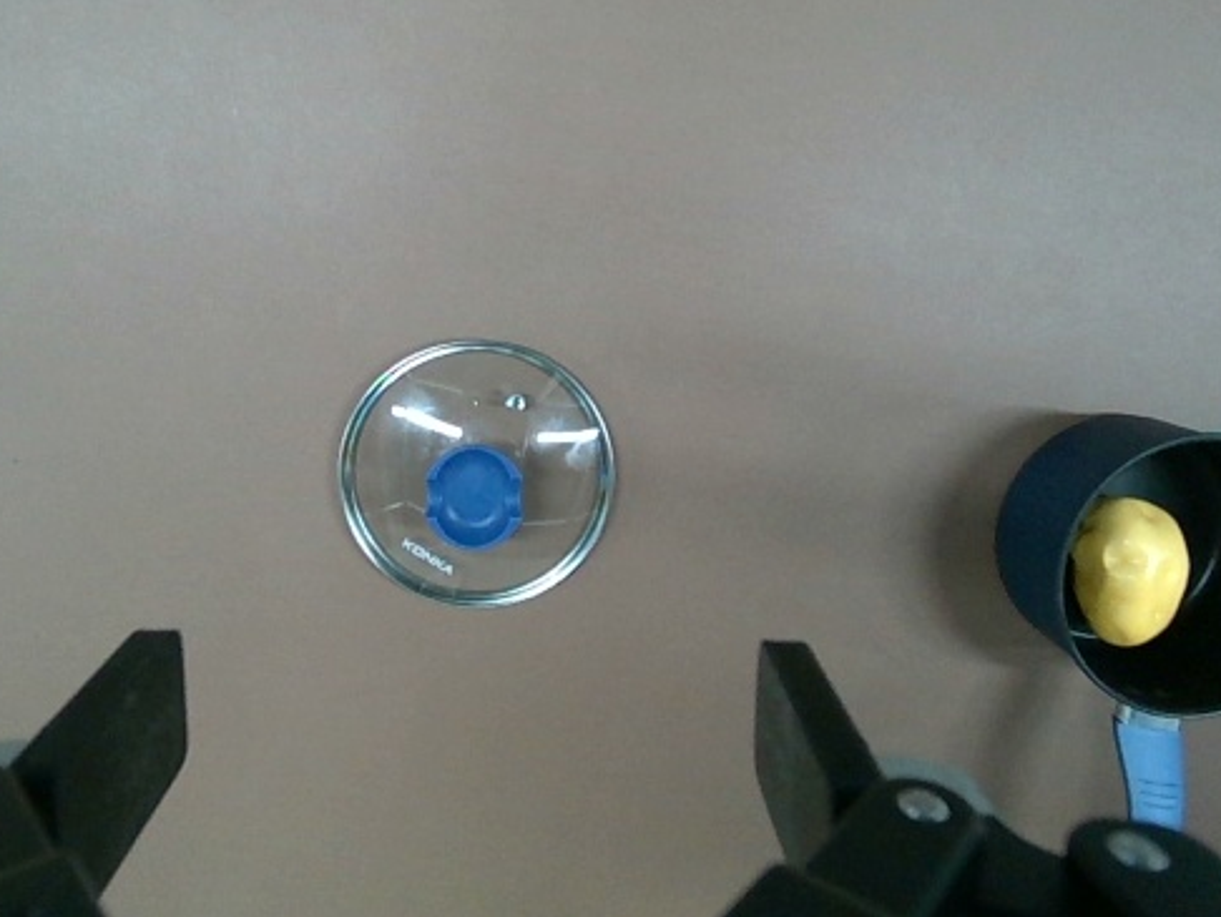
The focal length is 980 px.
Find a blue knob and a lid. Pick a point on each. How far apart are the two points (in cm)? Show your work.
Blue knob: pixel (471, 503), depth ≈ 56.5 cm
Lid: pixel (478, 453), depth ≈ 56.5 cm
Gap in the image plane ≈ 2.9 cm
Depth gap = 56.5 - 56.5 = 0.0 cm
Straight-line distance = sqrt(gap in the image plane^2 + depth gap^2) = sqrt(2.9^2 + 0.0^2) = 2.9 cm
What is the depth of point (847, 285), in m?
0.614
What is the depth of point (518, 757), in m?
0.638
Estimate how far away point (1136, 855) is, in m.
0.096
